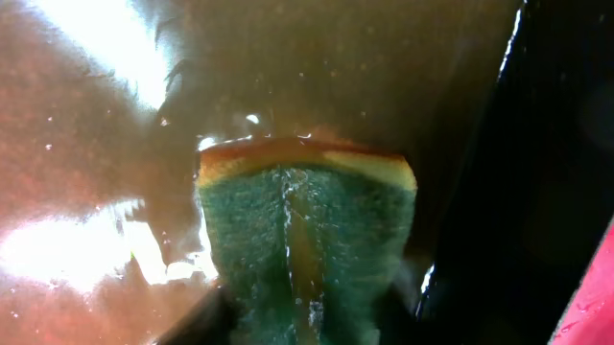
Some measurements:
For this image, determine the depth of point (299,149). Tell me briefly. About 0.090 m from the camera.
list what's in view sponge, shiny wet brown surface, black area, pink item at the right edge
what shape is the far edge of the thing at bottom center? gently arched, with corners at each end
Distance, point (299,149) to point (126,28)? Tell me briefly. Somewhere around 0.055 m.
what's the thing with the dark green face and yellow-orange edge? looks like a sponge
